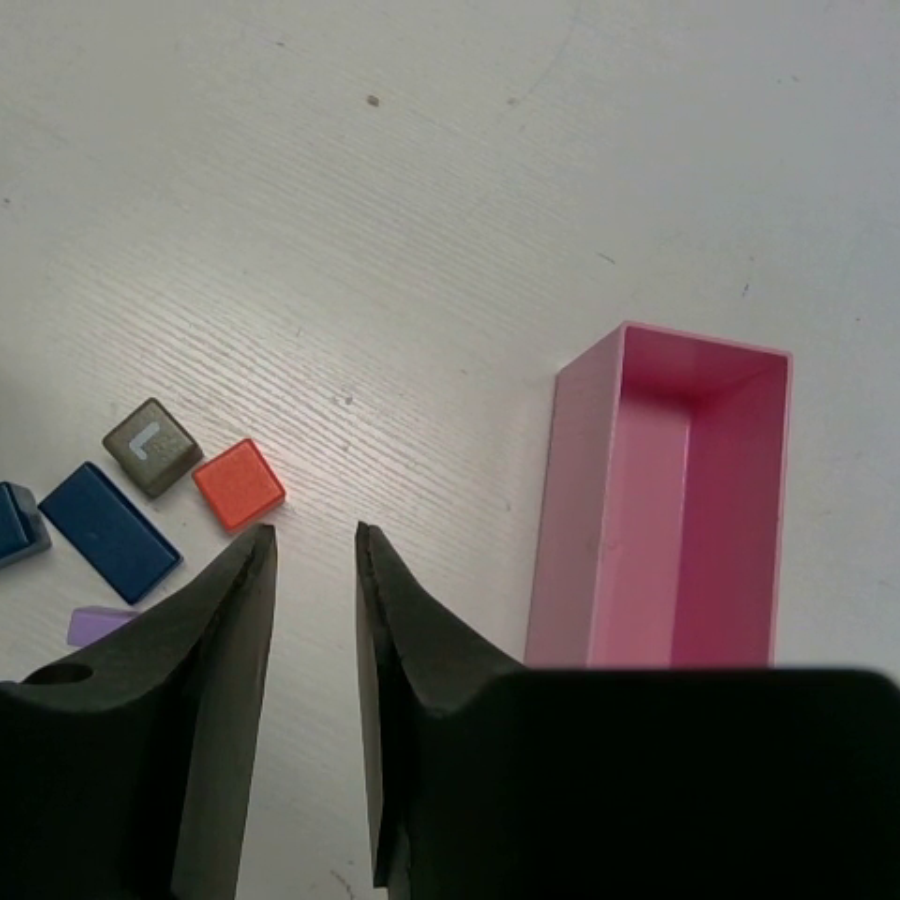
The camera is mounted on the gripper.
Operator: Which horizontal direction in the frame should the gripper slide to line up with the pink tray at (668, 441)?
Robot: right
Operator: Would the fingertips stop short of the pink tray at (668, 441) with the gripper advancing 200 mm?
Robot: no
